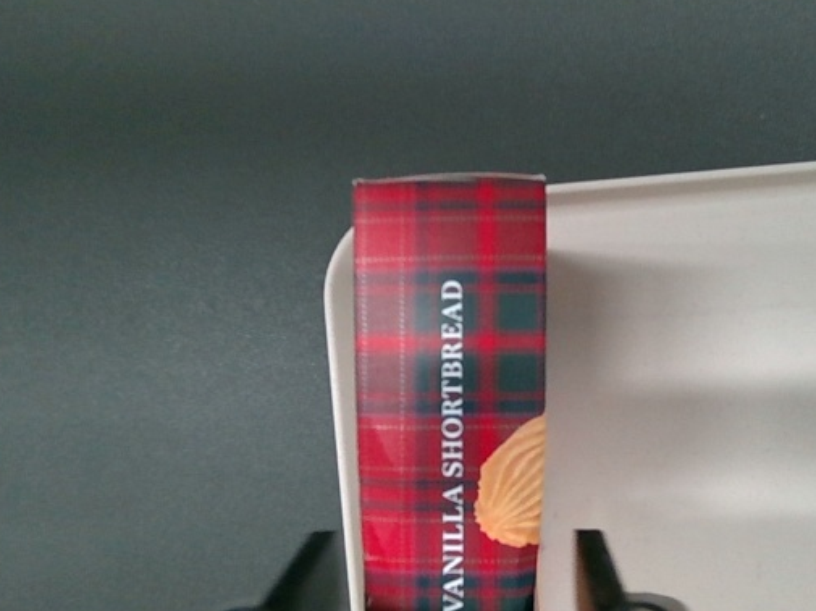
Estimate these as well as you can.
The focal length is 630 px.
**Question:** Tell me how the hand must move, in its own frame, to be at the long dark-red plaid cookie box at pixel x=451, y=248.
a: 3 mm to the right; 78 mm up; 24 mm back
b: 3 mm to the right; 78 mm down; 24 mm back
**Answer:** a

**Question:** In which lateral direction, left or right, does the tray at pixel x=778, y=340 sit relative to the gripper?
a: left
b: right
**Answer:** b

**Question:** Please report the up or down distance, in the wrist camera image, between the gripper's pointing line and the tray at pixel x=778, y=340.
a: 44 mm up
b: 44 mm down
**Answer:** a

**Question:** fingertips to the tray at pixel x=778, y=340, forward component along the gripper's pointing direction only?
a: 48 mm
b: 73 mm
**Answer:** b

